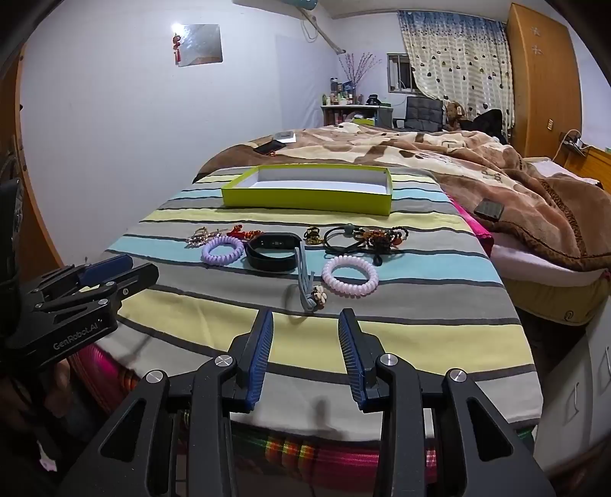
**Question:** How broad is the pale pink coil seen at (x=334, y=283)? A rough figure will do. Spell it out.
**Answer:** Fifty-three millimetres.

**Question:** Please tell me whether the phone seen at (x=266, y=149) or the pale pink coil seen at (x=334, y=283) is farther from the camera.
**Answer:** The phone.

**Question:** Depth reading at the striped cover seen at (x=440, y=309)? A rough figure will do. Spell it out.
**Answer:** One hundred seventy-four millimetres.

